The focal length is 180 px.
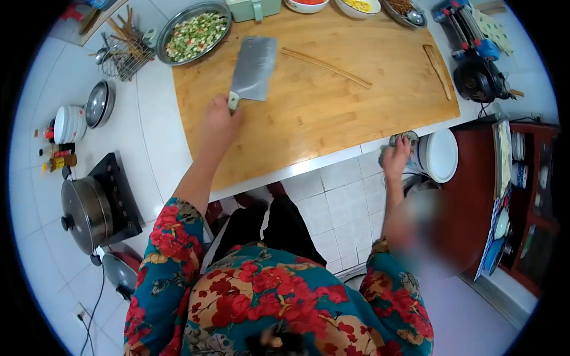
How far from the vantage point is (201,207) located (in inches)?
11.00

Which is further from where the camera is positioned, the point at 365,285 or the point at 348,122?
the point at 348,122

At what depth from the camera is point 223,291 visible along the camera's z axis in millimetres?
178

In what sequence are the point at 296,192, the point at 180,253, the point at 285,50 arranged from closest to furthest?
1. the point at 180,253
2. the point at 285,50
3. the point at 296,192

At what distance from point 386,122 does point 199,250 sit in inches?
20.66

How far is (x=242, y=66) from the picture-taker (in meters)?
0.379

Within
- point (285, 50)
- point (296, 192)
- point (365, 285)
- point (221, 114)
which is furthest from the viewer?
point (296, 192)

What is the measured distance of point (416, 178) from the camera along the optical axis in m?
1.121

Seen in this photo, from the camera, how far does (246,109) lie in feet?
1.314

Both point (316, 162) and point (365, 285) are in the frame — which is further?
point (316, 162)

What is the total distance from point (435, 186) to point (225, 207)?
1.491 m

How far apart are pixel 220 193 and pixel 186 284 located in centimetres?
26.7

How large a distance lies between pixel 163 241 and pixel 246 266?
129mm

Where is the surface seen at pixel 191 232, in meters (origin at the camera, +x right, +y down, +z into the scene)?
(-0.152, 0.084, 0.249)

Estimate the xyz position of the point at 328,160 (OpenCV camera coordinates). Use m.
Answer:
(0.103, -0.047, 0.459)

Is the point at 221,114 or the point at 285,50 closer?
the point at 221,114

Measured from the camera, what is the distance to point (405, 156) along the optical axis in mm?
428

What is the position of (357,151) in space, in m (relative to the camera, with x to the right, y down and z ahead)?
(0.189, -0.075, 0.466)

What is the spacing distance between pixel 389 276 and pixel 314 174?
3.232ft

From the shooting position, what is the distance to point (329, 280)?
0.213 metres

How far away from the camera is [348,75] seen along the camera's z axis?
15.89 inches

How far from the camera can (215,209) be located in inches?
44.69

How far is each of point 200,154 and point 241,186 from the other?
0.476 ft
